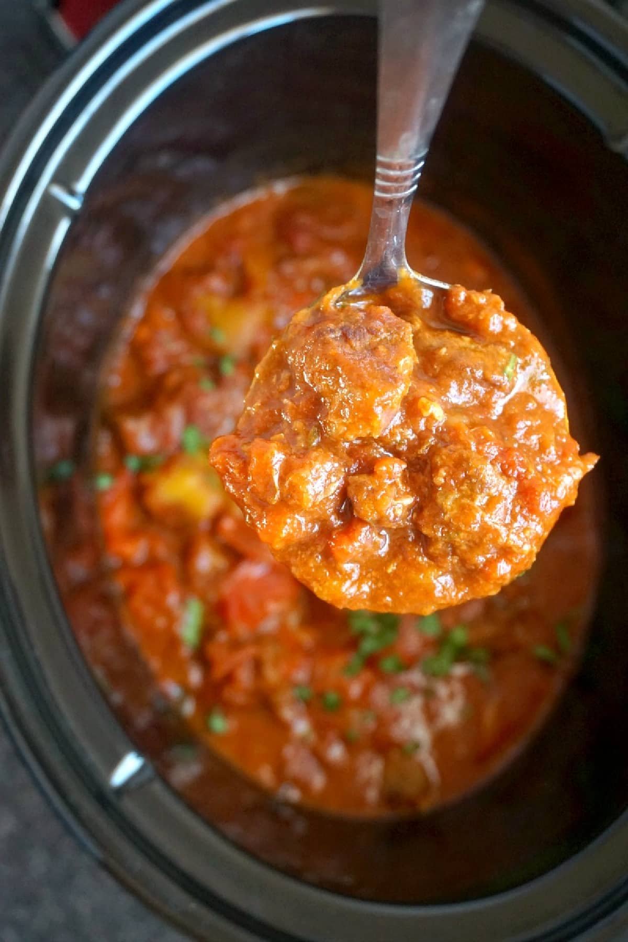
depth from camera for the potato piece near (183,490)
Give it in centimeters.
47.8
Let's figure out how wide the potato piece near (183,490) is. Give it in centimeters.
3.0
